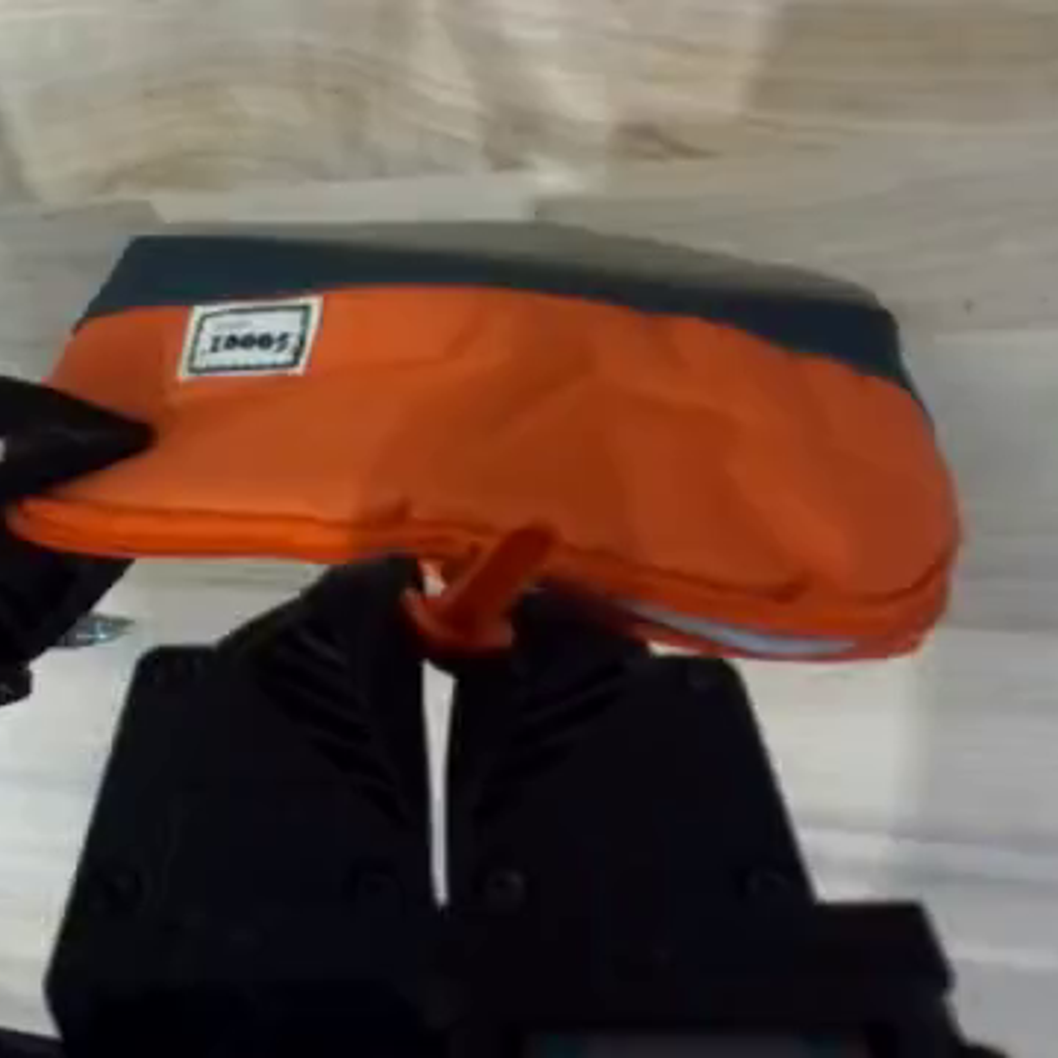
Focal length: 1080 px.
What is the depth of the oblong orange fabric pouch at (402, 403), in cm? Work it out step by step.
Actual size ≈ 20.6 cm
Endpoints: (66, 351), (951, 489)
Apparent size = √((951 − 66)² + (489 − 351)²) = 896 px
Distance = focal length × actual size ÷ apparent size = 1080 × 20.6 ÷ 896 = 24.8 cm
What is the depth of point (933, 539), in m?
0.21
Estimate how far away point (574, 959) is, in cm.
9.7
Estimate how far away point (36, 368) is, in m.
0.34
